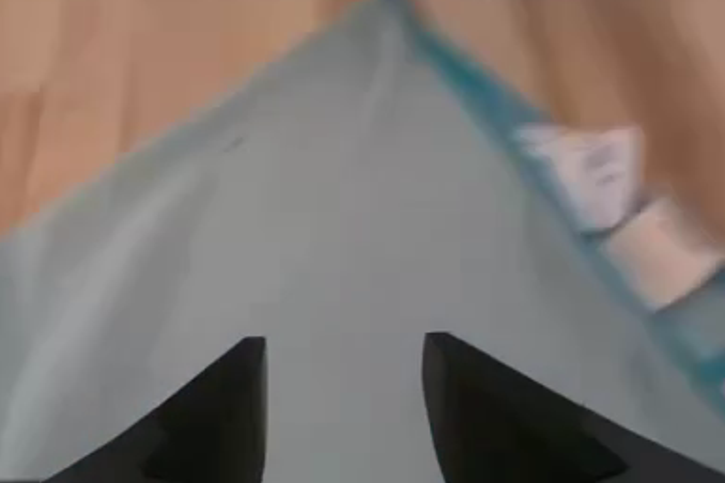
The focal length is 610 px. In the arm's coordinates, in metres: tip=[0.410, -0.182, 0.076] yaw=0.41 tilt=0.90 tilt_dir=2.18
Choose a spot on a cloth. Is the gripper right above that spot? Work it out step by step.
Cloth: at (299, 232)
Where the gripper would land: (386, 455)
Offset right in the image ≈ -0.024 m
Offset up in the image ≈ 0.078 m
Image right, in the arm's axes = (cos(yaw), sin(yaw)) = (cos(0.41), sin(0.41)) = (0.917, 0.399)
Image up, in the arm's axes = (-sin(yaw), cos(yaw)) = (-0.399, 0.917)
Move = offset right × image right + offset up × image up = -0.024 × (0.917, 0.399) + 0.078 × (-0.399, 0.917) = (-0.053, 0.062) m
New position = tip + move = (0.410, -0.182) + (-0.053, 0.062) = (0.357, -0.120) m
Distance to move = √((-0.053)² + 0.062²) = 0.082 m
Lined up (within 0.02 m)? 0.082 ≥ 0.02, so no
